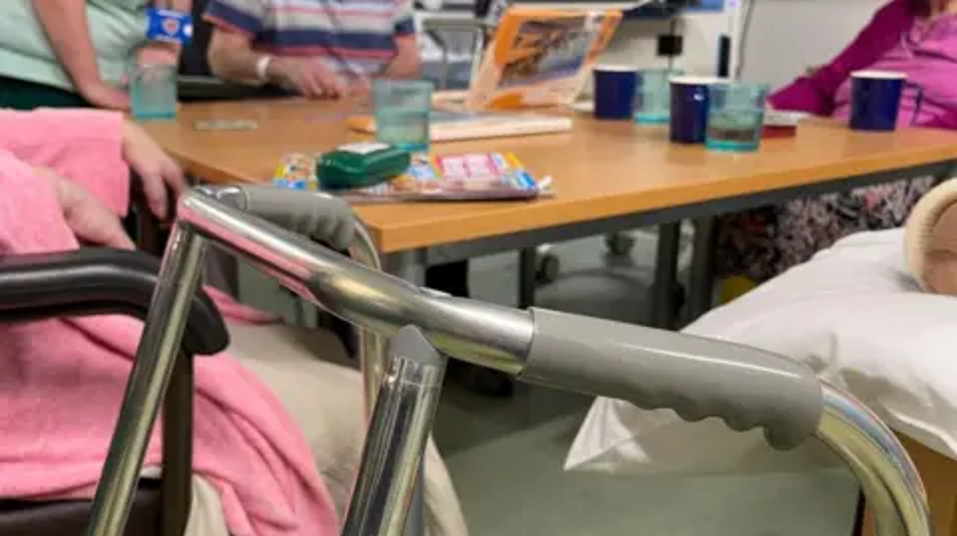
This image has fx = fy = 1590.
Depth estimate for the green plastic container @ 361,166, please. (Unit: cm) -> It's roughly 151.3 cm from the lens.
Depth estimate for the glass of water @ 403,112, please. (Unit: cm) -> It's roughly 182.1 cm from the lens.
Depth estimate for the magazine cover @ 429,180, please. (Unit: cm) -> It's roughly 155.3 cm from the lens.
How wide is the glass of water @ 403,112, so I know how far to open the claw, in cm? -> I'd estimate 8.4 cm.
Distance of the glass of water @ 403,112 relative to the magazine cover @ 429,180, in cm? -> Straight line: 28.6 cm.
